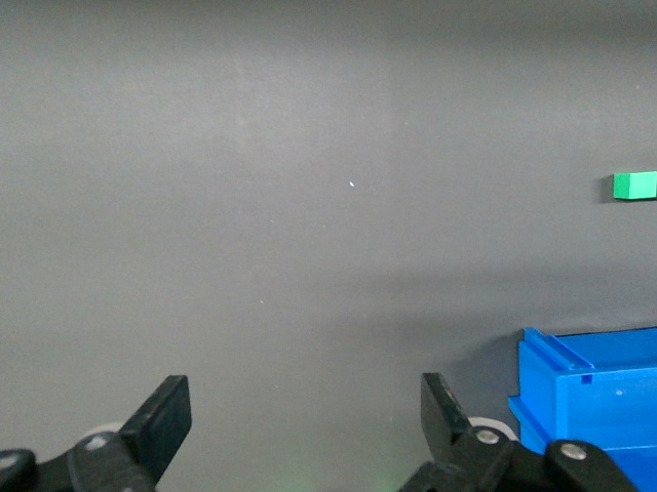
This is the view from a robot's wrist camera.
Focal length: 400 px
How far from the camera would you say the point at <78, 32> is?
(A) 185.6 centimeters
(B) 100.4 centimeters
(C) 54.3 centimeters
-> (C)
Please tell me the depth of the point at <564, 185> as seen from the camera.
(A) 102.3 centimeters
(B) 18.0 centimeters
(C) 57.3 centimeters
(D) 32.1 centimeters
-> (C)
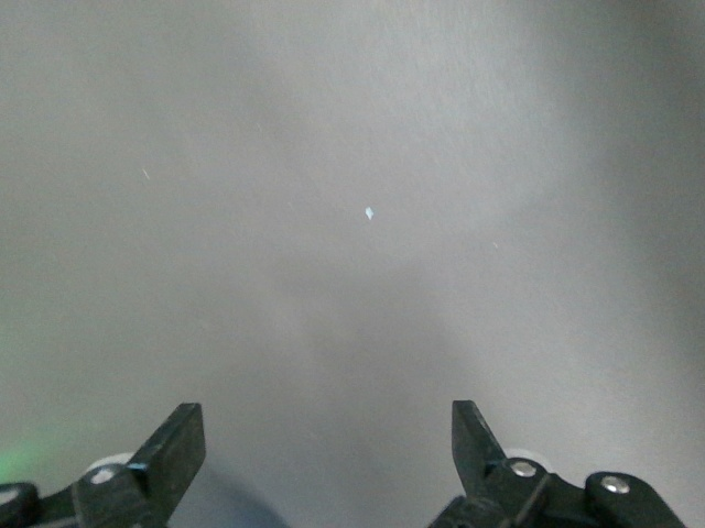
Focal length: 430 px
How far from the camera would you say the point at <339, 458> is?
(A) 80.9 centimeters
(B) 42.1 centimeters
(C) 21.9 centimeters
-> (B)
Please tell me the depth of the point at <228, 417> as seen from the camera.
(A) 43.4 centimeters
(B) 20.5 centimeters
(C) 9.7 centimeters
(D) 4.6 centimeters
-> (A)
